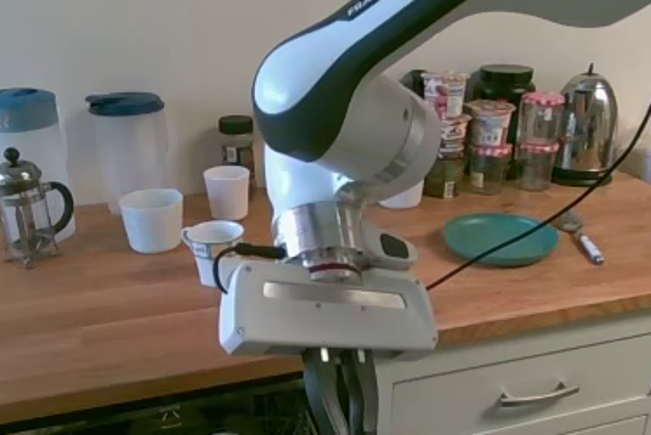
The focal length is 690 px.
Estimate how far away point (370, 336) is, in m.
0.602
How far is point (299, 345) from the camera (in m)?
0.599
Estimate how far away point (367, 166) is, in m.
0.582
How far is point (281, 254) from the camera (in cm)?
61.6
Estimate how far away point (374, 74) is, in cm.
51.9
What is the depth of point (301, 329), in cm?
57.2
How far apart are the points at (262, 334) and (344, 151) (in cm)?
16.1
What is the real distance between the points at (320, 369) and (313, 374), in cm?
1.4
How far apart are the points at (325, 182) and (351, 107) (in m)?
0.111
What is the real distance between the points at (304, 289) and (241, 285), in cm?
5.8
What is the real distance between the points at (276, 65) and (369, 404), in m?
0.283
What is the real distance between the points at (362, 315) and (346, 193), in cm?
11.1
